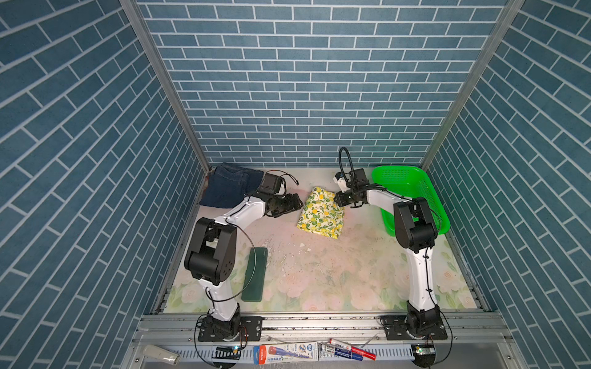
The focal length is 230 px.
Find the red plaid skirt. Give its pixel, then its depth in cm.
(207, 177), 112.3 cm
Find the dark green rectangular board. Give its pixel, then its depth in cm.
(253, 290), 81.1 cm
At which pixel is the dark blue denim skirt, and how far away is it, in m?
(226, 184), 1.087 m
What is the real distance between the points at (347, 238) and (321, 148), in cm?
48.4
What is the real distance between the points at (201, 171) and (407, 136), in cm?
109.2
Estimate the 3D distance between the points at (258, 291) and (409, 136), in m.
0.980
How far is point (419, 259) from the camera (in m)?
0.622
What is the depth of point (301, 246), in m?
0.951
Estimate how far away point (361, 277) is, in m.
0.867
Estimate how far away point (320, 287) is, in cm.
84.5
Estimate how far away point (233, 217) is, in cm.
55.8
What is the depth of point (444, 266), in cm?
90.1
